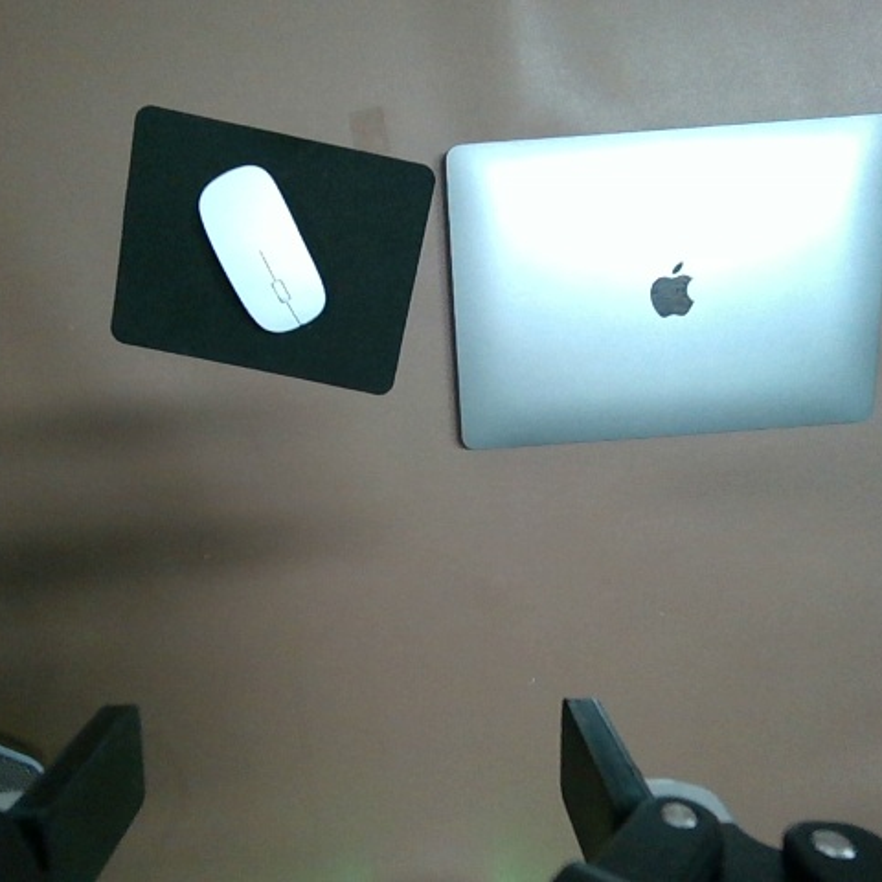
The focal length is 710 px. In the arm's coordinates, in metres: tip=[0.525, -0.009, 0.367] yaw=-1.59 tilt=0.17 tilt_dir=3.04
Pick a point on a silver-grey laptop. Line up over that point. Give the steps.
Silver-grey laptop: pixel (658, 283)
Where the gripper would land: (393, 404)
Offset right in the image ~ 0.188 m
Offset up in the image ~ 0.083 m
Image right, in the arm's axes = (cos(yaw), sin(yaw)) = (cos(-1.59), sin(-1.59)) = (-0.019, -1.000)
Image up, in the arm's axes = (-sin(yaw), cos(yaw)) = (1.000, -0.019)
Move = offset right * image right + offset up * image up = 0.188 * (-0.019, -1.000) + 0.083 * (1.000, -0.019) = (0.079, -0.190) m
New position = tip + move = (0.525, -0.009) + (0.079, -0.190) = (0.604, -0.199) m
Length of the move = sqrt(0.079**2 + (-0.190)**2) = 0.206 m
Lined up to begin with (within 0.02 m)? 0.206 >= 0.02, so no
